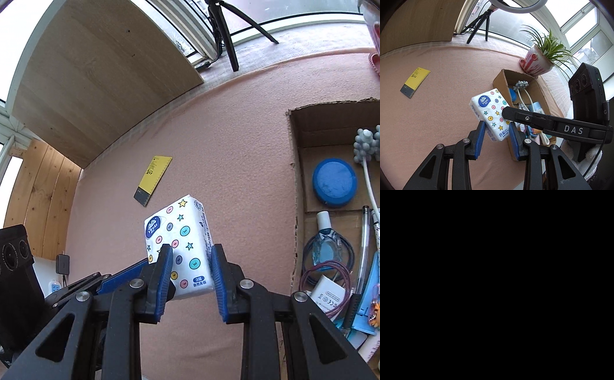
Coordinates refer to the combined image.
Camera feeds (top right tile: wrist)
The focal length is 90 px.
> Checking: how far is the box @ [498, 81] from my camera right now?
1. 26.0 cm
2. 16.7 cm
1
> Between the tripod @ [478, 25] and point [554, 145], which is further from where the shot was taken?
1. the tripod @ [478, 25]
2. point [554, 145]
1
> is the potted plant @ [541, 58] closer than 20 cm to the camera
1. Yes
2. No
2
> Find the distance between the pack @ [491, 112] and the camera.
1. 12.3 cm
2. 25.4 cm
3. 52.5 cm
1
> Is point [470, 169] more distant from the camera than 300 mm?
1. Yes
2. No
2
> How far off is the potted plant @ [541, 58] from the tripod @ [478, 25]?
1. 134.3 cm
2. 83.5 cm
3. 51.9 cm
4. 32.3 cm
4
